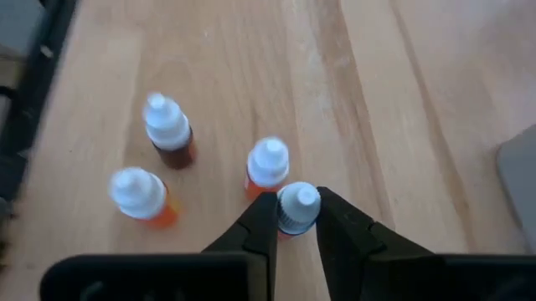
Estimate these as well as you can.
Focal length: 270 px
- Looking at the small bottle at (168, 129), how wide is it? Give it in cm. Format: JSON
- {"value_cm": 1.7}
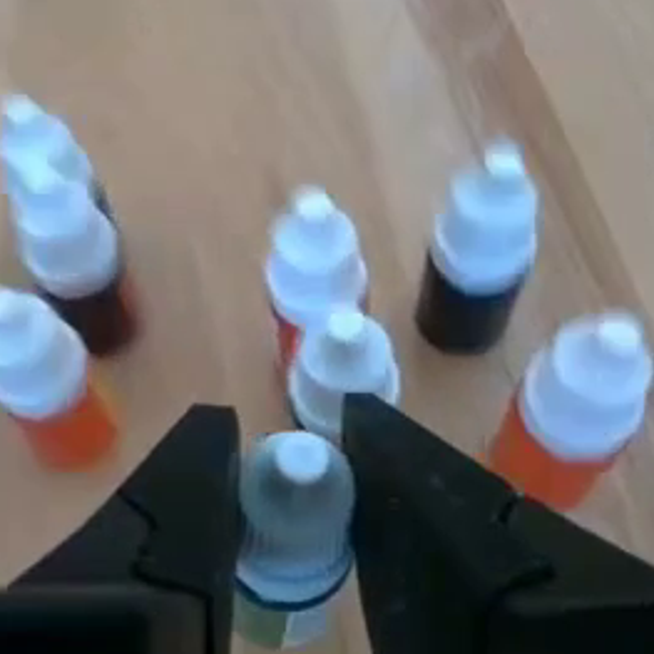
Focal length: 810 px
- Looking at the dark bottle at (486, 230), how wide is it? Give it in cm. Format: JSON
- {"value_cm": 1.8}
